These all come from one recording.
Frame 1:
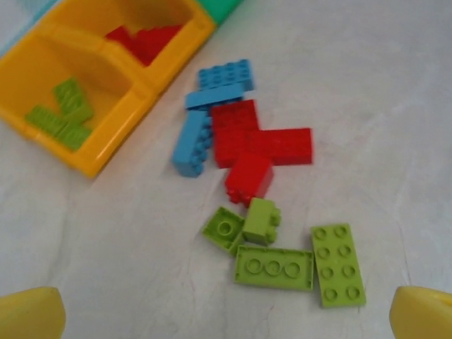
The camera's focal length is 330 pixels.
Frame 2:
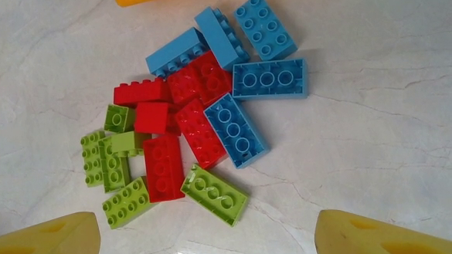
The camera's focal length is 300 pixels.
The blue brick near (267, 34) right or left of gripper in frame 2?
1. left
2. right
2

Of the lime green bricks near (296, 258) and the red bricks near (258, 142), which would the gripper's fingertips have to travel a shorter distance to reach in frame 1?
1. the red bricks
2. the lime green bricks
2

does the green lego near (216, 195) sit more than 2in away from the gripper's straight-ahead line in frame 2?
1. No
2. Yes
2

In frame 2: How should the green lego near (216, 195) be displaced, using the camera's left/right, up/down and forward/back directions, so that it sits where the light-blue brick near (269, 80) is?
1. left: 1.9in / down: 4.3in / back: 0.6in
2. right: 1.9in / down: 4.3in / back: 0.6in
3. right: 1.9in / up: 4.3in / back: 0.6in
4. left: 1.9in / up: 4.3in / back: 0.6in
3

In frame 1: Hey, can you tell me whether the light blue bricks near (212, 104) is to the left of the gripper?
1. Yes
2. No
1

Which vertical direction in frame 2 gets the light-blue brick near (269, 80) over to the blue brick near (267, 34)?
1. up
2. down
1

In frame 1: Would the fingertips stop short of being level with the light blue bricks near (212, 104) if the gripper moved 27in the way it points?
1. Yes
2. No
2

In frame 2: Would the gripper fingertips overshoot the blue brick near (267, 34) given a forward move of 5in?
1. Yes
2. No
2

